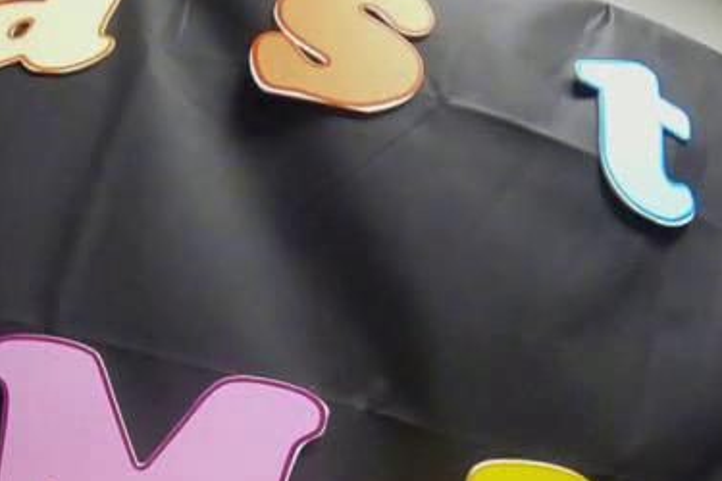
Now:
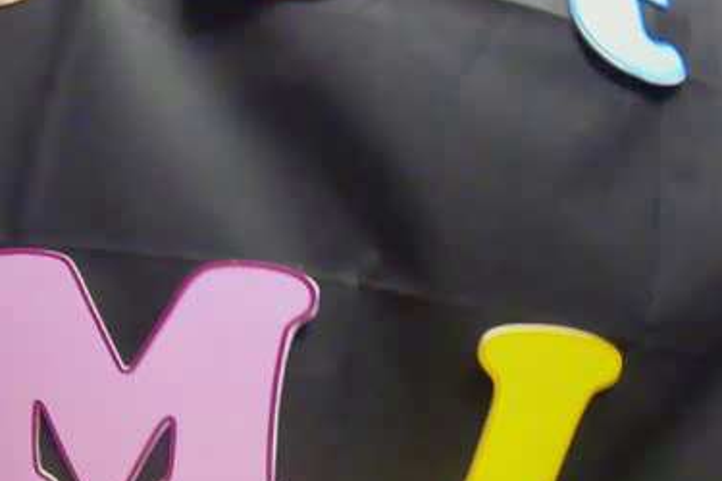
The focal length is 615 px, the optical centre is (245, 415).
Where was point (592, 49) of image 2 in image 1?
[611, 189]
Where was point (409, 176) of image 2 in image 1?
[426, 307]
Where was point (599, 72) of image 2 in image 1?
[615, 213]
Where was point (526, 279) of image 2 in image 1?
[518, 417]
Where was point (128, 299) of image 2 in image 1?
[149, 400]
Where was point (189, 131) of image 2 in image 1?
[228, 241]
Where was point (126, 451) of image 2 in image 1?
out of view
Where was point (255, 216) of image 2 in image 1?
[277, 333]
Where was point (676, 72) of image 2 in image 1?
[686, 213]
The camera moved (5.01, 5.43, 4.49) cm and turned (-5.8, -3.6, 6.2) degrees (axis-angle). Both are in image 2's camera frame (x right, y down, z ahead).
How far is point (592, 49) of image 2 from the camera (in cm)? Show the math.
Same point in image 1: (611, 189)
Lens distortion: too large to triangulate
Estimated depth ≈ 51.3 cm
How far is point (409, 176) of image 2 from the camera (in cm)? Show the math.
Same point in image 1: (426, 307)
Lens distortion: too large to triangulate
Estimated depth ≈ 55.4 cm
